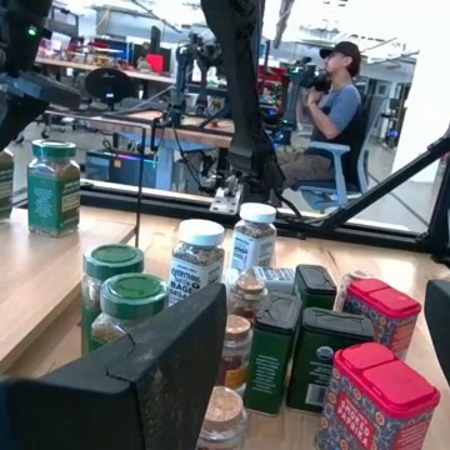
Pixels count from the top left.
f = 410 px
What's the along-axis gap between the gripper tips and the green jar near (134, 294)? Use mm. Reply in plain English.
=> About 140 mm along the axis.
Does the green jar near (134, 294) appear on the left or right relative to the tool tip? Reply in plain English.
=> My answer: left.
For alignment with the green box near (278, 314), how much vertical motion in the tool frame does the gripper need? Use mm. Reply in plain English.
=> Target offset 116 mm down.
